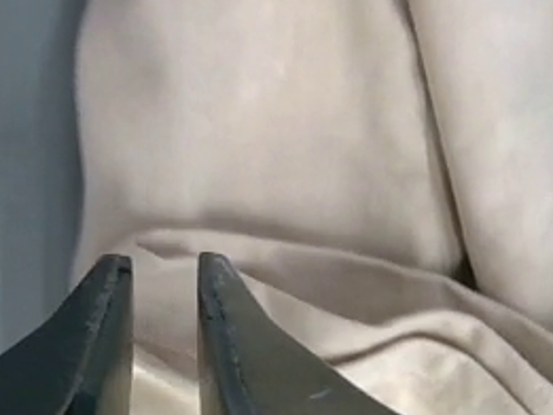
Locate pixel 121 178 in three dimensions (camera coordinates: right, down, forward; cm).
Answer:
(-3.2, -0.6, 16.8)

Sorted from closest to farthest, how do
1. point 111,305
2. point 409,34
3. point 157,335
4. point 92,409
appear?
1. point 92,409
2. point 111,305
3. point 157,335
4. point 409,34

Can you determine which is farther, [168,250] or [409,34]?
[409,34]

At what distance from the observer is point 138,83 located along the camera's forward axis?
0.164m

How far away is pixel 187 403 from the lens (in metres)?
0.178

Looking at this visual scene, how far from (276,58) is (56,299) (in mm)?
72

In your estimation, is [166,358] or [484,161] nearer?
[166,358]

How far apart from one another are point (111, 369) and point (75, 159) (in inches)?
3.33

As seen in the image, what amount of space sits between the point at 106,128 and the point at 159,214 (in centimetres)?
2.2

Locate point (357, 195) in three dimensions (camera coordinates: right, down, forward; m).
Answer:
(0.018, -0.003, 0.197)

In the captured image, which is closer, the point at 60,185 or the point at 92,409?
the point at 92,409

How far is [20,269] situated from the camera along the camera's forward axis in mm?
176

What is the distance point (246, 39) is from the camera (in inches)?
6.88

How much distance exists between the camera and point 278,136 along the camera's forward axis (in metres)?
0.187

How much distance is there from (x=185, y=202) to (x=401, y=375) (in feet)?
0.208

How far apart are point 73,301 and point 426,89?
112 mm

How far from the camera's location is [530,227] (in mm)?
211

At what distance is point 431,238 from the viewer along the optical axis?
205 mm

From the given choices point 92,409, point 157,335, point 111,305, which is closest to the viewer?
point 92,409

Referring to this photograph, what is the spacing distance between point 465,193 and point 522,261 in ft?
0.077

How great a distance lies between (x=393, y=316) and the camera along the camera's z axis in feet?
0.632

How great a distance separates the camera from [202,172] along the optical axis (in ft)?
0.579

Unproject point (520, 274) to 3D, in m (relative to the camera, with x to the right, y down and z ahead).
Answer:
(0.058, 0.016, 0.212)
